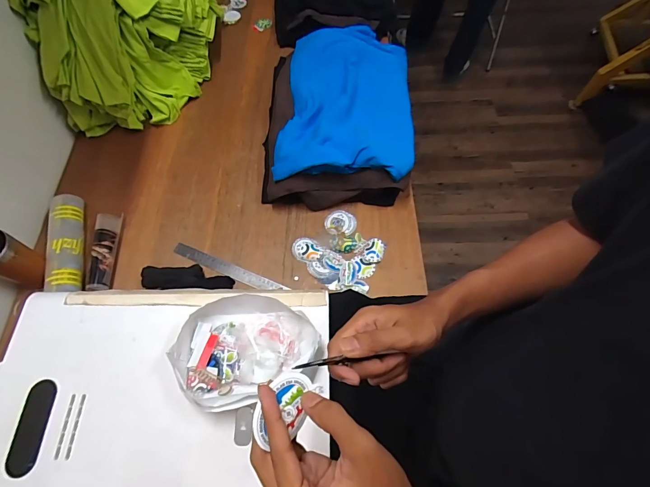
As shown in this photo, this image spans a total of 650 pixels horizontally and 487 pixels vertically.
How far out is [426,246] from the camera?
1647 mm

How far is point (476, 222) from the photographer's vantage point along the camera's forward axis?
5.699 ft

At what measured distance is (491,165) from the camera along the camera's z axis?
74.83 inches

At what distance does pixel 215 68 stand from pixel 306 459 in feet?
3.581

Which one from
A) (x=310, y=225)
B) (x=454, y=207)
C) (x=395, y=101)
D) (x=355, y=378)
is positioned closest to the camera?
(x=355, y=378)

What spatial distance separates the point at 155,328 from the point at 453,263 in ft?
4.510

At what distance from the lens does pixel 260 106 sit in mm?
1011

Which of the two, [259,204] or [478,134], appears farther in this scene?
[478,134]

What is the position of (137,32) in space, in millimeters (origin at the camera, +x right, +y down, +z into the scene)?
(-447, -506, 850)

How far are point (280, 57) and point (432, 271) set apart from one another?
1067mm

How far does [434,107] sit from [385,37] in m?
1.124

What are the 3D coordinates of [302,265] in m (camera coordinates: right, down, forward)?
(-0.050, 0.048, 0.785)

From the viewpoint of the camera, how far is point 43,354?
546 mm

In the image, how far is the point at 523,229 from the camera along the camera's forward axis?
1.734 metres

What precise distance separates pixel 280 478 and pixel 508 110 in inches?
94.19

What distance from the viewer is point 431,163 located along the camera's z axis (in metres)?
1.879

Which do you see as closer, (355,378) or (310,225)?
(355,378)

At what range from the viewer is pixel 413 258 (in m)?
0.789

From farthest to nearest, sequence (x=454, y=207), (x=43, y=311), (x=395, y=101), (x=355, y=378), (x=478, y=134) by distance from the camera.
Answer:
(x=478, y=134)
(x=454, y=207)
(x=395, y=101)
(x=43, y=311)
(x=355, y=378)

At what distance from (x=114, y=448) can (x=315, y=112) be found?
767mm

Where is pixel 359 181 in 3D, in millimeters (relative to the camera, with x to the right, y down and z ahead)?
(78, -139, 804)

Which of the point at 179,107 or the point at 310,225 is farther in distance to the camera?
the point at 179,107

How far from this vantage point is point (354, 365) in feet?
1.095
